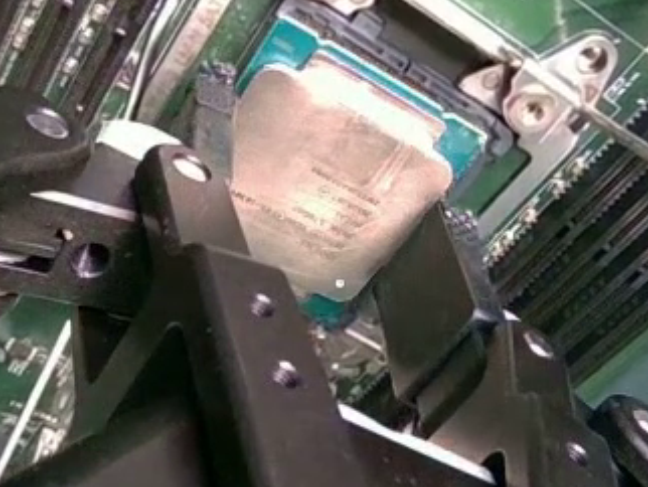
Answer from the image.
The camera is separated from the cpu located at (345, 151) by 144 millimeters.
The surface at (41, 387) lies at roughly 194 millimeters from the camera.
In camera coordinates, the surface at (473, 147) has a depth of 153 millimeters.
